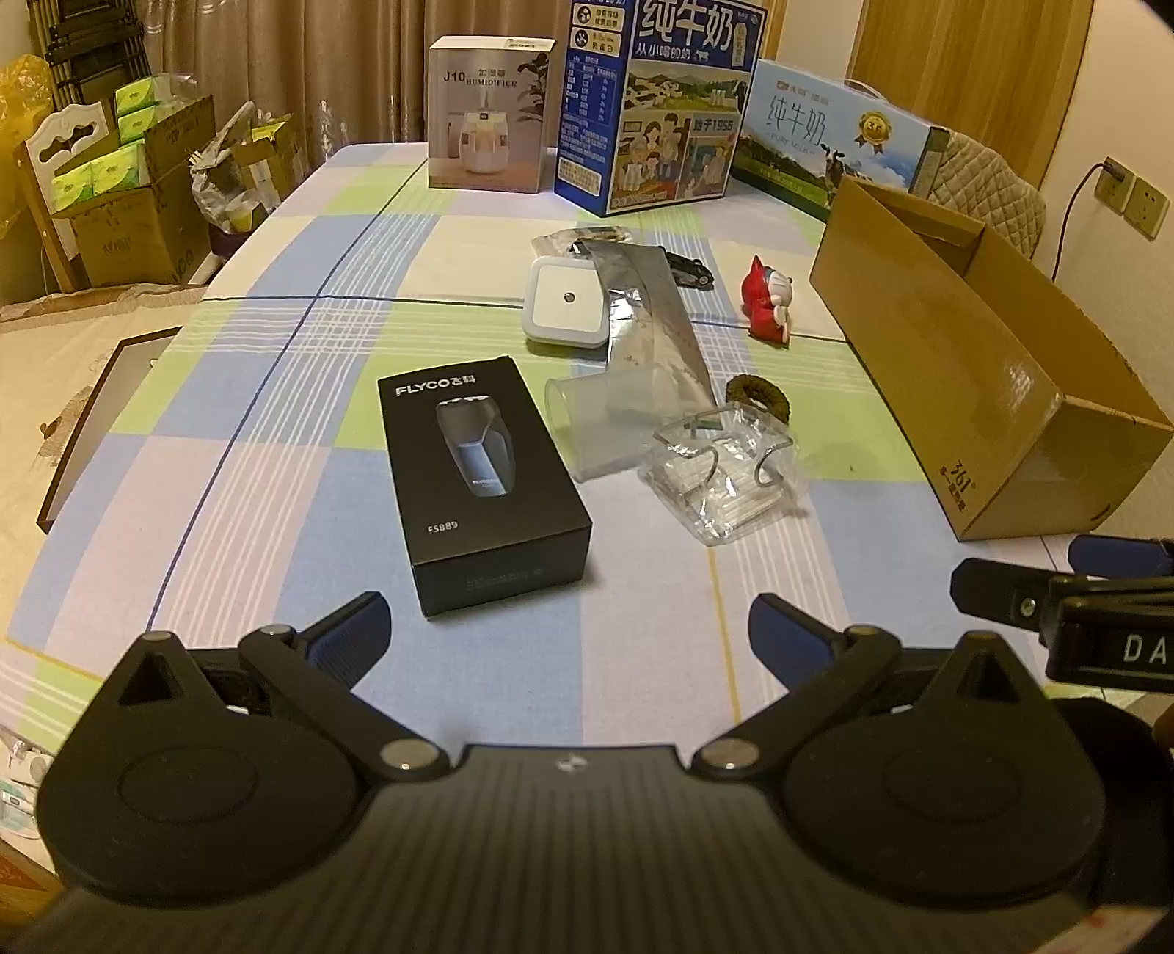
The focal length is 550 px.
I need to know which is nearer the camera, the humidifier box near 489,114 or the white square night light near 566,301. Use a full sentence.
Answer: Weighing the humidifier box near 489,114 against the white square night light near 566,301 for camera distance, the nearer is the white square night light.
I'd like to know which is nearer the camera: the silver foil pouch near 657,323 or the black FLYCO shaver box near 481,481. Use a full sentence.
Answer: Between the silver foil pouch near 657,323 and the black FLYCO shaver box near 481,481, the one more in the foreground is the black FLYCO shaver box.
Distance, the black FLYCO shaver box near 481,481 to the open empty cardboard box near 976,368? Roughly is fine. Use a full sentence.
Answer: As the crow flies, the black FLYCO shaver box near 481,481 to the open empty cardboard box near 976,368 is 32 cm.
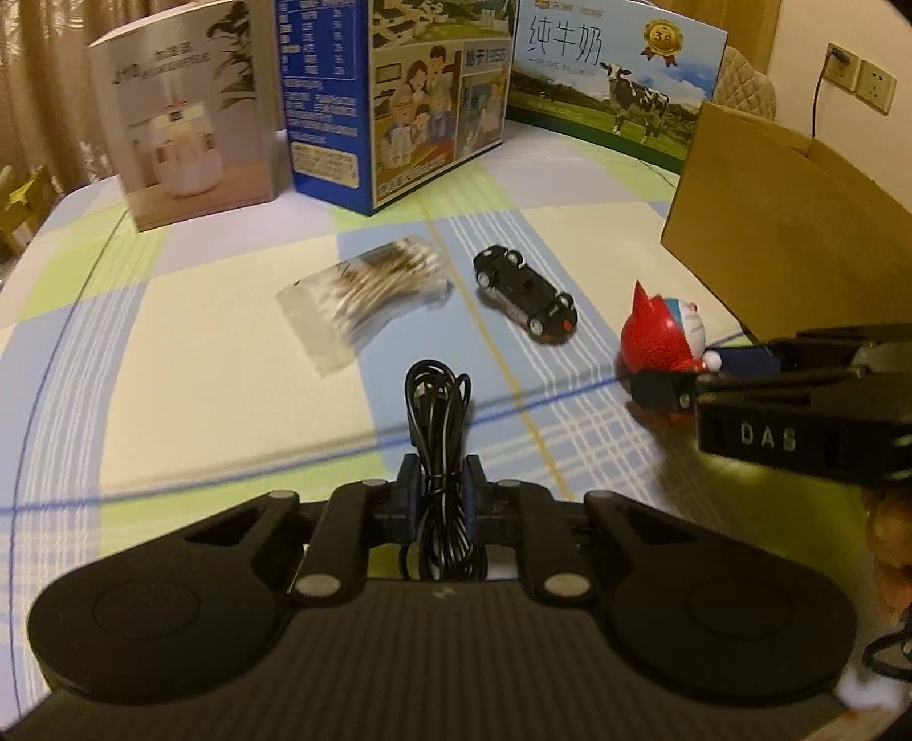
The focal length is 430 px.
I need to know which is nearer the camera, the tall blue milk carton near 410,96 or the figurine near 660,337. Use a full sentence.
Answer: Weighing the tall blue milk carton near 410,96 against the figurine near 660,337 for camera distance, the nearer is the figurine.
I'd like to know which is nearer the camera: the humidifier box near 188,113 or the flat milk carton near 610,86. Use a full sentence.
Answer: Between the humidifier box near 188,113 and the flat milk carton near 610,86, the one more in the foreground is the humidifier box.
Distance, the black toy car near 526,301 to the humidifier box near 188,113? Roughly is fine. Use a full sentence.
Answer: As the crow flies, the black toy car near 526,301 to the humidifier box near 188,113 is 29 cm.
